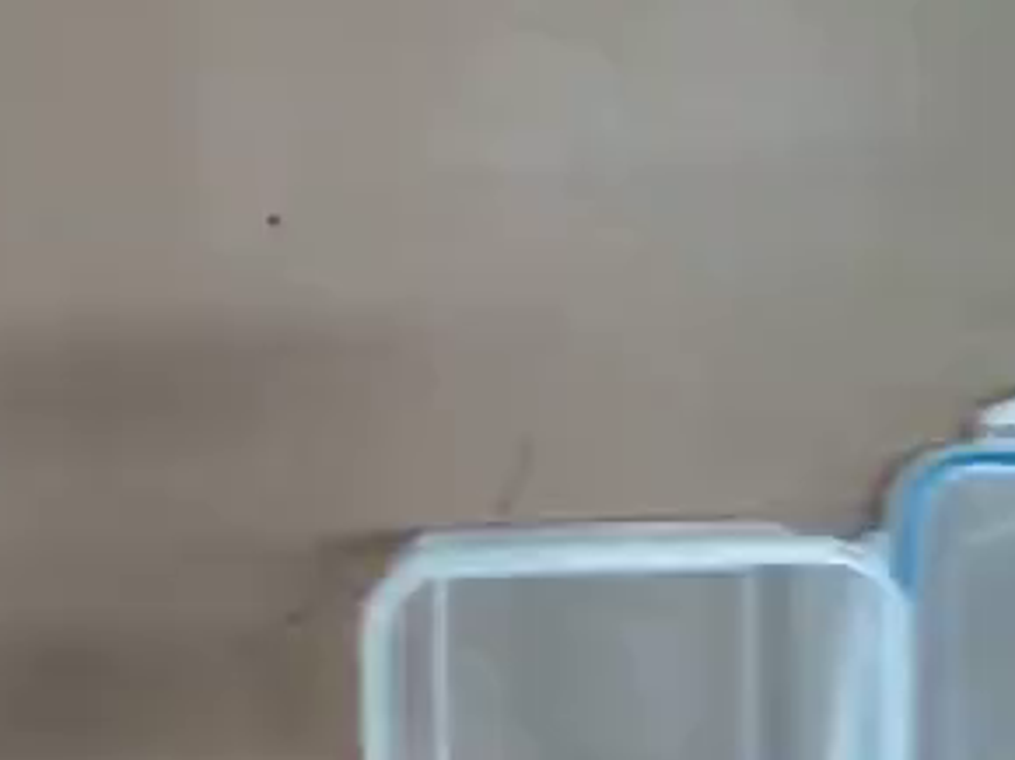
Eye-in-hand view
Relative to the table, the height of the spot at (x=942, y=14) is 0.0 centimetres.
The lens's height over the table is 38.8 centimetres.
